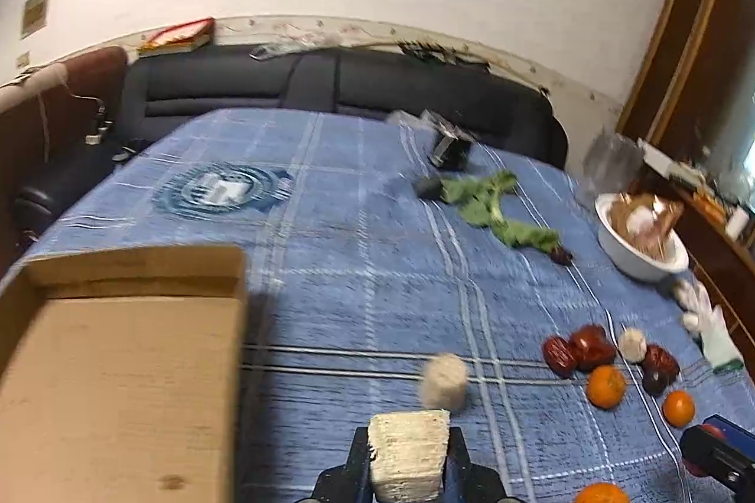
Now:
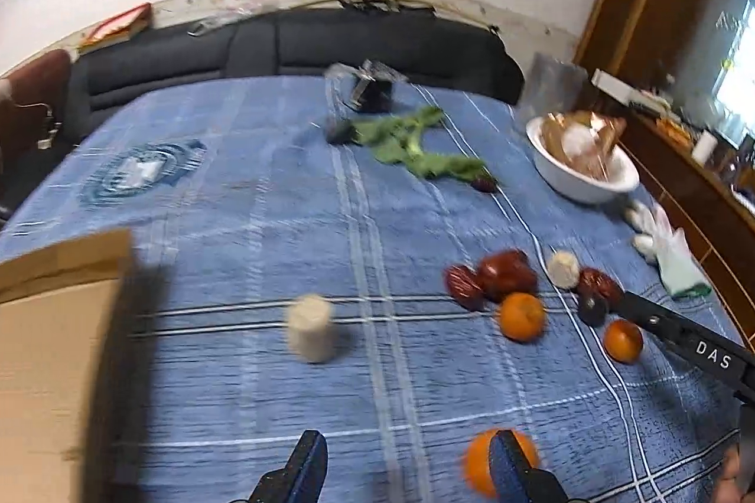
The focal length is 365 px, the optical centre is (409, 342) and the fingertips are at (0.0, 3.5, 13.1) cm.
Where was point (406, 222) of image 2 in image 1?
[503, 289]
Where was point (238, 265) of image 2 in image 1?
[352, 310]
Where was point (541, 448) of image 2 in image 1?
[621, 500]
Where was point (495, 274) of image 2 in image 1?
[586, 347]
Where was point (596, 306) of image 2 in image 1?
[660, 379]
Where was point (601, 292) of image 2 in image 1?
[664, 367]
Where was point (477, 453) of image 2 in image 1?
[583, 502]
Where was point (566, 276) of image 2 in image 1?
[635, 351]
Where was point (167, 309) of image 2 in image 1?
[278, 344]
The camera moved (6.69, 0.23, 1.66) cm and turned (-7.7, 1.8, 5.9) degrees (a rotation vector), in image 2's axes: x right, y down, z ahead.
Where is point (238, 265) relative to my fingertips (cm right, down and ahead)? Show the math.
In image 1: (352, 310)
Lens distortion: too large to triangulate
Estimated depth: about 22.8 cm
Right of the camera: about -11.8 cm
Down from the camera: about -5.4 cm
From the fingertips = (right, down, depth) - fingertips = (-11.8, -5.4, 22.8) - (0.0, 3.5, 13.1) = (-11.8, -8.9, 9.7) cm
Is that point where the fingertips would close? no
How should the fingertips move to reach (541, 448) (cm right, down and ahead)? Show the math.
In image 1: (621, 500)
Lens distortion: too large to triangulate
Estimated depth: about 19.1 cm
Right of the camera: about 7.5 cm
Down from the camera: about 6.0 cm
From the fingertips = (right, down, depth) - fingertips = (7.5, 6.0, 19.1) - (0.0, 3.5, 13.1) = (7.5, 2.5, 6.0) cm
Is that point where the fingertips would close? no
